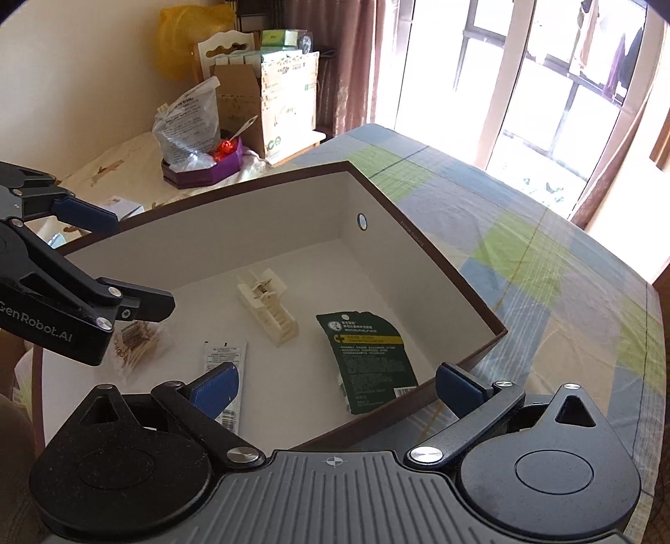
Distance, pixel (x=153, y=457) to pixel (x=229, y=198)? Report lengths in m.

around 0.285 m

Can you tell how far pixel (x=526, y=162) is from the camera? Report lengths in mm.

around 1453 mm

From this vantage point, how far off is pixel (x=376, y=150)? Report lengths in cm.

around 59.5 cm

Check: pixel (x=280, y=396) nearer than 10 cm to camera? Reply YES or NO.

NO

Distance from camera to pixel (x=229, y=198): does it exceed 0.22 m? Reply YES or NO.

YES

